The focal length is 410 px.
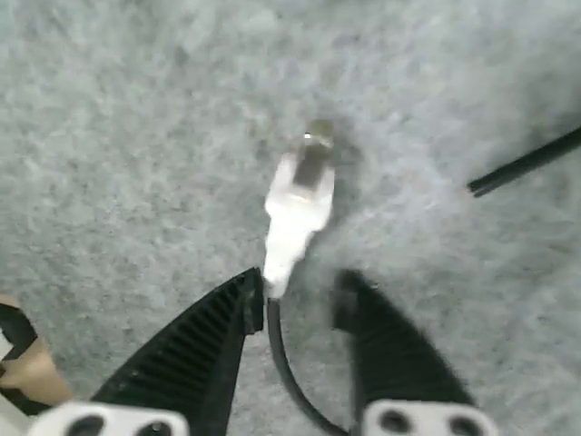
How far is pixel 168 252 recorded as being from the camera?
0.408 ft

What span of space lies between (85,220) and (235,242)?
0.044 meters

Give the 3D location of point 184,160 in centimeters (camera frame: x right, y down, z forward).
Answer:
(-3.1, -1.5, 11.0)

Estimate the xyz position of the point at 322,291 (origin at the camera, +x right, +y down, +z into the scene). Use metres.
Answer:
(0.007, 0.023, 0.128)

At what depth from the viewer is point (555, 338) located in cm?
13.0

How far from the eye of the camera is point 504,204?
4.34 inches

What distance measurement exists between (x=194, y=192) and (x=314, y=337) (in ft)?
0.206

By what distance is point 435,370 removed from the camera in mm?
87

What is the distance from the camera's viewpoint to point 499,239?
11.5 centimetres

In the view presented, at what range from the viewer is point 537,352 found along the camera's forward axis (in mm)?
133

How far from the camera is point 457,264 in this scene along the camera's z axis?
0.120m

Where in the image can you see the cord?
(277, 349)

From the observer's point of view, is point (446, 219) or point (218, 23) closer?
point (218, 23)

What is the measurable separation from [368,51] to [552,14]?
4.0cm

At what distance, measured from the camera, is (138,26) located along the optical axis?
0.095 metres

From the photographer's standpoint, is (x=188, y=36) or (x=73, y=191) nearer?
(x=188, y=36)

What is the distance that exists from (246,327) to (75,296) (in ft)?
0.209

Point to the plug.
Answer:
(300,186)
